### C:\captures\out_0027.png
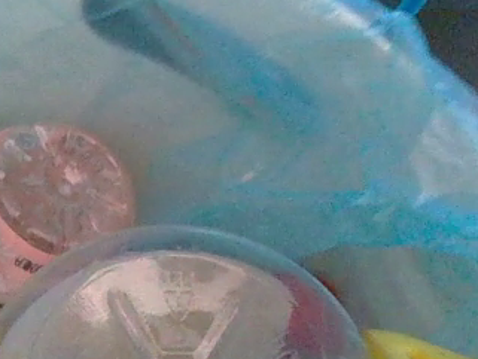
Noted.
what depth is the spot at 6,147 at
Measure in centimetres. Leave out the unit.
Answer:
19.0
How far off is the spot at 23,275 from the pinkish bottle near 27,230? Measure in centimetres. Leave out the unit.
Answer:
1.5
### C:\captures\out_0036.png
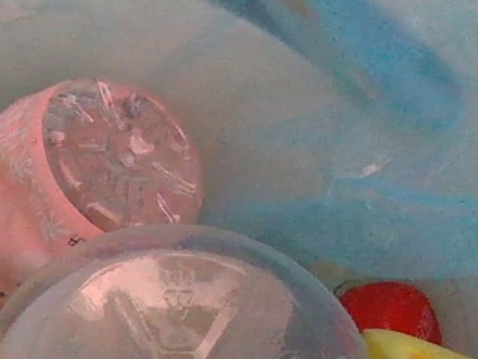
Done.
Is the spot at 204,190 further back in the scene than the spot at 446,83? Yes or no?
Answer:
Yes
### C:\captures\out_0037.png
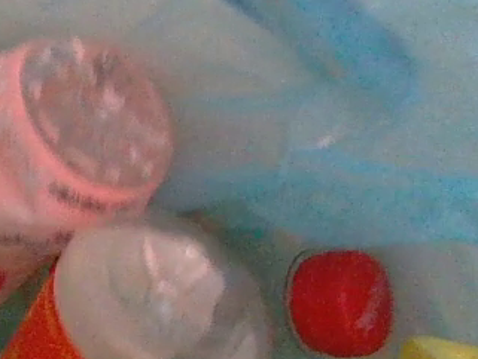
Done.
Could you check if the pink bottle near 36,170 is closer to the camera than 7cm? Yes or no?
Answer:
No
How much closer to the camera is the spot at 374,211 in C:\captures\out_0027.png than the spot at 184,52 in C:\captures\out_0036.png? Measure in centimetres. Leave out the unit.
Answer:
3.7
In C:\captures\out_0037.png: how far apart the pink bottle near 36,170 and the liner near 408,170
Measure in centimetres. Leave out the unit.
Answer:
9.5
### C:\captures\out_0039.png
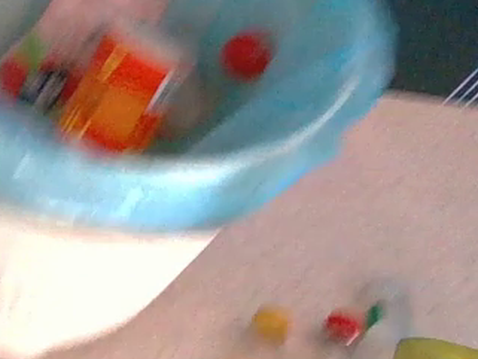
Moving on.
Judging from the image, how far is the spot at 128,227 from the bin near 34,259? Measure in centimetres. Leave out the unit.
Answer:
8.1
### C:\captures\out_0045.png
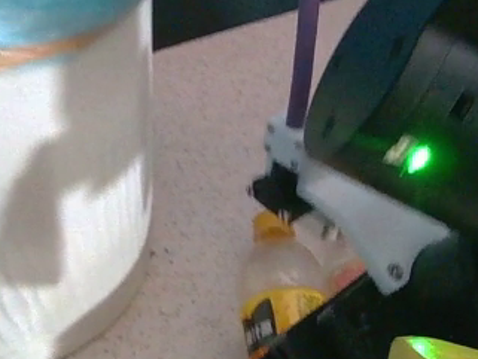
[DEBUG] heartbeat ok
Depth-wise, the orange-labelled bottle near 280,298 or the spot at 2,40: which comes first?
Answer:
spot at 2,40
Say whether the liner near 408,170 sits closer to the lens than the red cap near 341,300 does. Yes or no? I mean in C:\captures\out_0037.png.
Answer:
Yes
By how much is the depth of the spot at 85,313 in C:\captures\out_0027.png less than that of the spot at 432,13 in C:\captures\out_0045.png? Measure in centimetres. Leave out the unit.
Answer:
3.8
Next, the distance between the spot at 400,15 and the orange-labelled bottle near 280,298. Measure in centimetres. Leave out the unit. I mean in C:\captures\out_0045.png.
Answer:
26.9
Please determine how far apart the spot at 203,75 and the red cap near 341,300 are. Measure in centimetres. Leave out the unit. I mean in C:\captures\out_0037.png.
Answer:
7.8
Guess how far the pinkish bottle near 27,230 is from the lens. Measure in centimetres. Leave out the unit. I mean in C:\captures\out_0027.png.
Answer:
17.7
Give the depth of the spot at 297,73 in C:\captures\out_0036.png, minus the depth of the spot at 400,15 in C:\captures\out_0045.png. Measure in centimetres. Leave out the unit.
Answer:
2.8
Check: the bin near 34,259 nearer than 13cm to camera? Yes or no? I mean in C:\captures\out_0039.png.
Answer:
No
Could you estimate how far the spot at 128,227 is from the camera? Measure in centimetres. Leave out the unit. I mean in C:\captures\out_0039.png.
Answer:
20.5
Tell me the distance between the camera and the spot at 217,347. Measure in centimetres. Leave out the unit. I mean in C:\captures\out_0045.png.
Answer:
42.0
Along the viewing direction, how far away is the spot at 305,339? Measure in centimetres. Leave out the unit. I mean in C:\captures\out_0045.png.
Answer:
21.7
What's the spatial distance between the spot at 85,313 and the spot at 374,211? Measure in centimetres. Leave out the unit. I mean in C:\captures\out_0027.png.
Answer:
7.9
